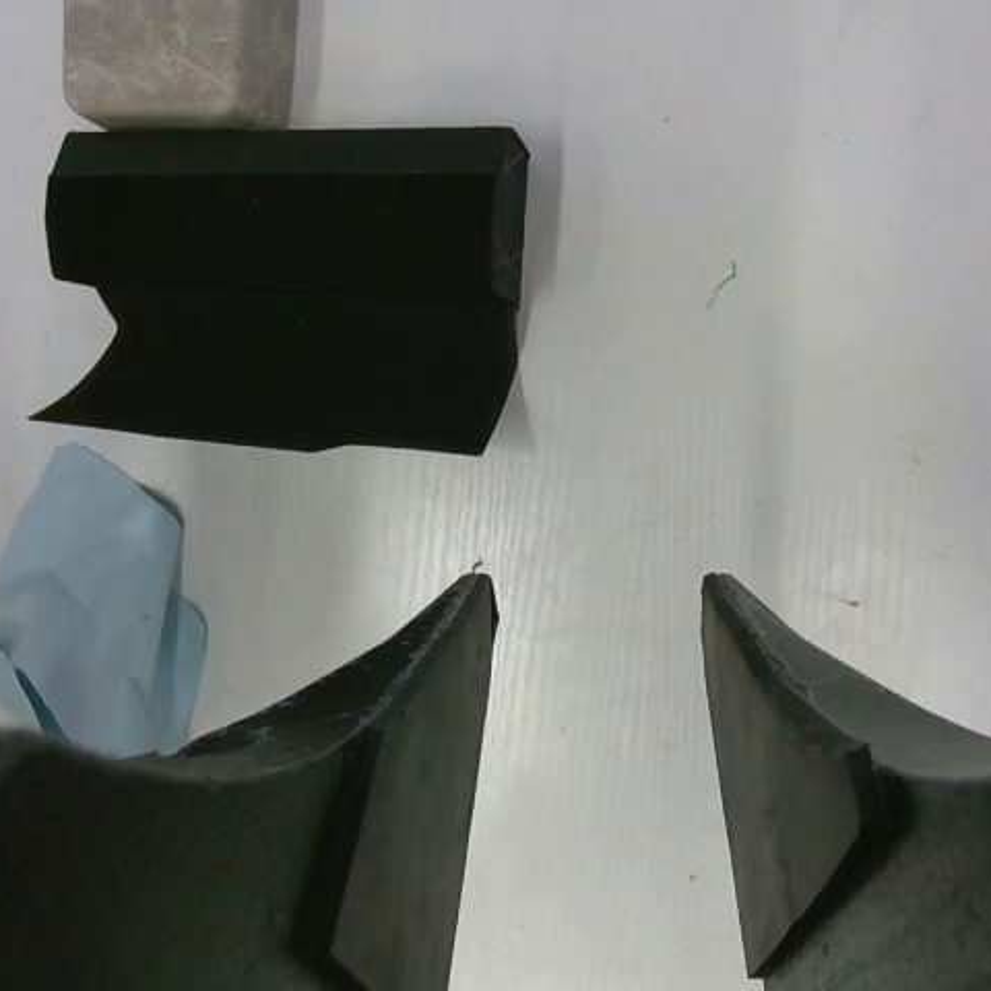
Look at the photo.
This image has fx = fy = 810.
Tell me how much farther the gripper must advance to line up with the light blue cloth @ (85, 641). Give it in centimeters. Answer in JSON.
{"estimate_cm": 7.3}

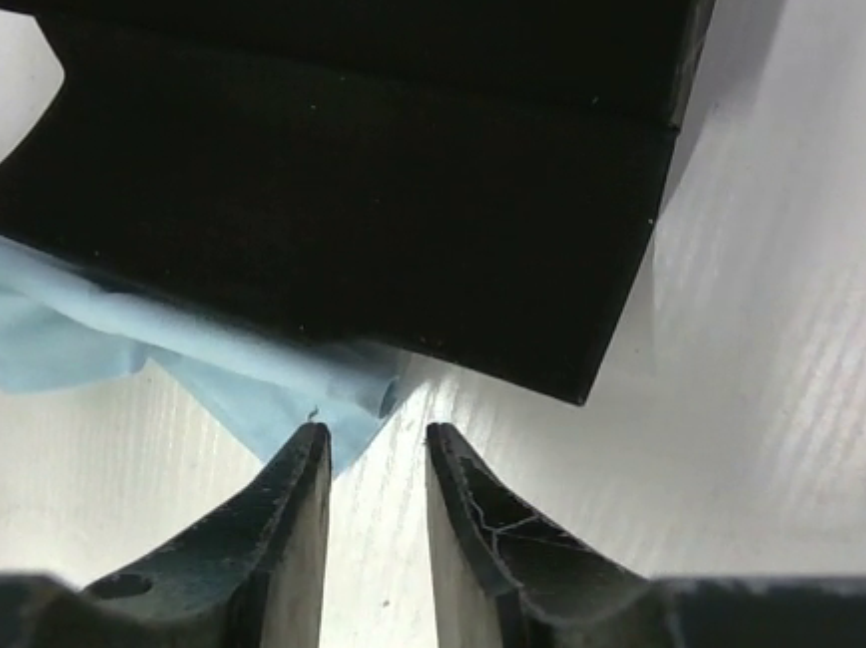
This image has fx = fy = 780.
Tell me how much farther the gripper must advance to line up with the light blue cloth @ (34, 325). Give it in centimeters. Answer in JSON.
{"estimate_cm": 5.1}

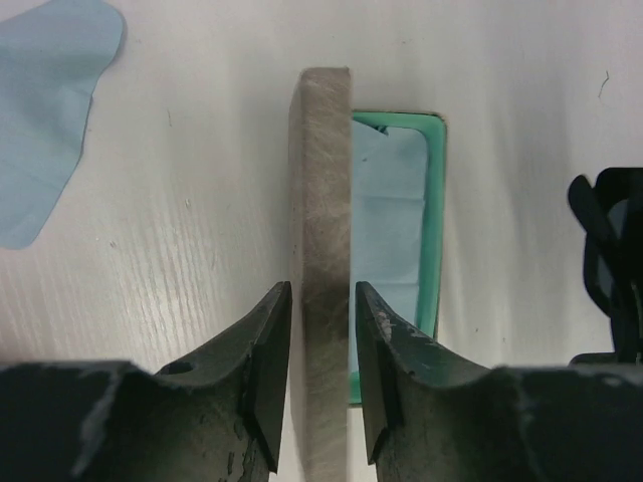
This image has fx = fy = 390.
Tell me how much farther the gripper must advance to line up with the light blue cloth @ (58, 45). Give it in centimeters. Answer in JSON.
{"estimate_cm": 9.9}

